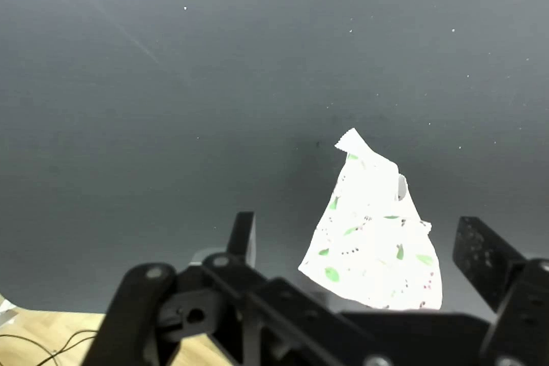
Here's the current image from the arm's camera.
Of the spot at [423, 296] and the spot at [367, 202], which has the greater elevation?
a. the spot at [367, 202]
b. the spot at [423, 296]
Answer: b
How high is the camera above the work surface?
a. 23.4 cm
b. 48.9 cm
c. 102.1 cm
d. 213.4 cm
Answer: b
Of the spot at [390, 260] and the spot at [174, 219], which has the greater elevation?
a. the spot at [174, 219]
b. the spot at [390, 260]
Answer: b
